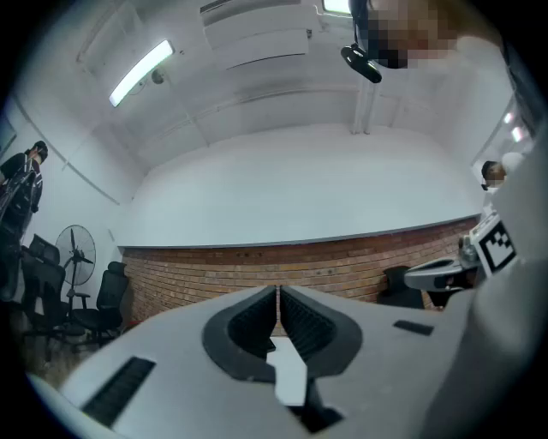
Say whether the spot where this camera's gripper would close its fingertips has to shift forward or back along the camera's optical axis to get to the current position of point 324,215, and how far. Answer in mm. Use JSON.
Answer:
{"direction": "forward", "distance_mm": 816}

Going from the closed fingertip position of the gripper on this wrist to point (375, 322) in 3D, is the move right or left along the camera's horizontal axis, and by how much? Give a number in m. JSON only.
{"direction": "right", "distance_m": 0.038}

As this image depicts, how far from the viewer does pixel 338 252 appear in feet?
2.99

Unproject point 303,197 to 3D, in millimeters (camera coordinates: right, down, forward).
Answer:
(229, -182, 1031)

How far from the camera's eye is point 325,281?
0.84 metres

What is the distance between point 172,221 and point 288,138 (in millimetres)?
1691

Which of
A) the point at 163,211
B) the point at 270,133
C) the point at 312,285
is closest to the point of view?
the point at 312,285

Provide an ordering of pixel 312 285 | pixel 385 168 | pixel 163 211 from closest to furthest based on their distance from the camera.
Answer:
pixel 312 285 → pixel 385 168 → pixel 163 211

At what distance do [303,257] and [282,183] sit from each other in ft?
2.16

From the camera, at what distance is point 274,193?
1.10 m

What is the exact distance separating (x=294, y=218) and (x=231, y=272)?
67.3 centimetres

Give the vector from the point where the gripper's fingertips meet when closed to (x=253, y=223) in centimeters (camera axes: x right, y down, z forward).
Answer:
(-17.9, -2.5, 89.1)

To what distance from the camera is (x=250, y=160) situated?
137.9 centimetres

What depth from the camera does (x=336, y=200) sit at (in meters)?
0.97

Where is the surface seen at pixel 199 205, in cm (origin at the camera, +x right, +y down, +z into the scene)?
(-78.8, -14.9, 120.8)

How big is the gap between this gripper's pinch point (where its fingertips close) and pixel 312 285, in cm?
88.1

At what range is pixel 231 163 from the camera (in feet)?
4.67

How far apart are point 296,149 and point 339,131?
0.70m

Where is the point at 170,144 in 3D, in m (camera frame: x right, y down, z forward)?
(-1.798, -1.296, 1.661)

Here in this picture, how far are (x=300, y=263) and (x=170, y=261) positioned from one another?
4.385 feet

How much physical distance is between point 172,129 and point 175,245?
6.039 feet

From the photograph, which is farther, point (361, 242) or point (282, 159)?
point (282, 159)

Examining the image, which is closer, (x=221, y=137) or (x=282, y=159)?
(x=282, y=159)

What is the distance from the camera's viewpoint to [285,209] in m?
1.01

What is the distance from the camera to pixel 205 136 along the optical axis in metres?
1.66

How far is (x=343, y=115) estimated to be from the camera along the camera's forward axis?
1.36 metres

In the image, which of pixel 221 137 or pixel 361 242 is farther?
pixel 221 137
